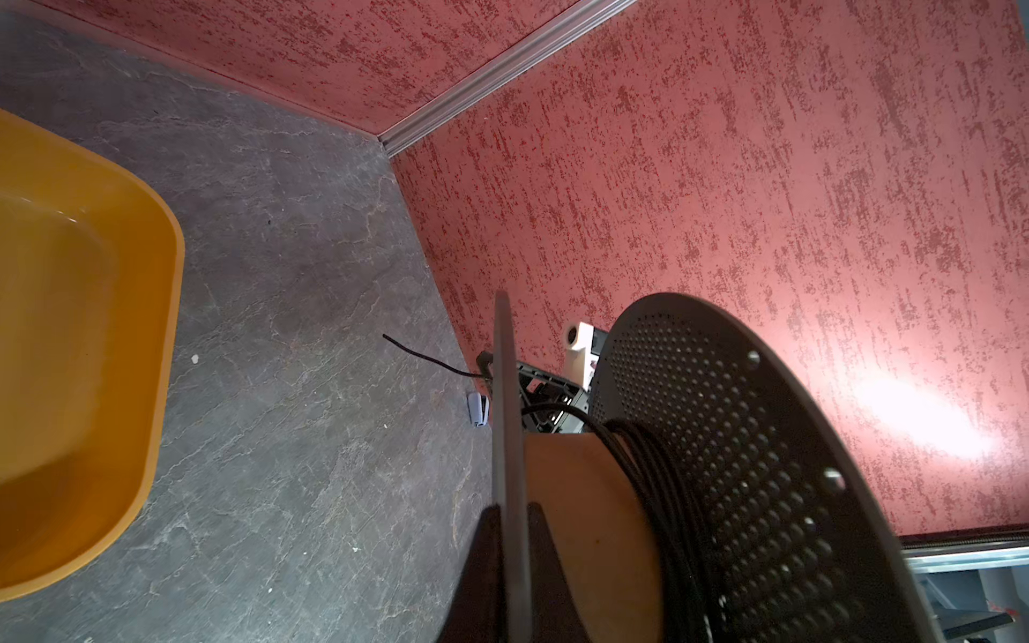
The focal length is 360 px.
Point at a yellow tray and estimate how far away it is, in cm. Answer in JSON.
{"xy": [91, 235], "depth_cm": 27.3}
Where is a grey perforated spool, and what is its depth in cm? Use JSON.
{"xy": [805, 550], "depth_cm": 7.6}
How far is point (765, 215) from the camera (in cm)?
61.0
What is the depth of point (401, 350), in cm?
58.0
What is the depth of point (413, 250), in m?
0.696
